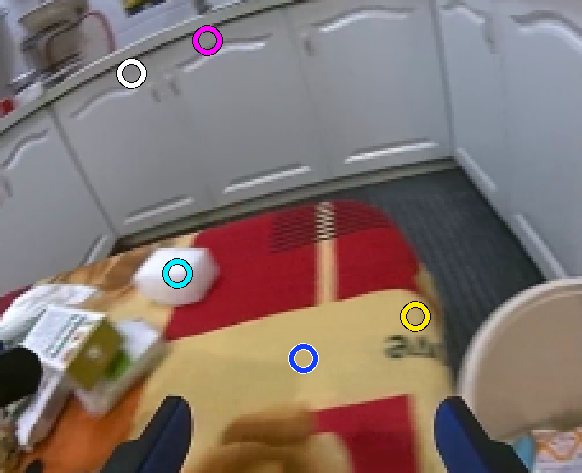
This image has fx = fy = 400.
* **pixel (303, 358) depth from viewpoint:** 23.9 centimetres
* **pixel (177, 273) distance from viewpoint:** 30.7 centimetres
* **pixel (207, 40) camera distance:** 117.2 centimetres
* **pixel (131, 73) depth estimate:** 122.0 centimetres
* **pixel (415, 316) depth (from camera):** 24.6 centimetres
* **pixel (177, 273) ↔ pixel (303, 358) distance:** 12.8 centimetres
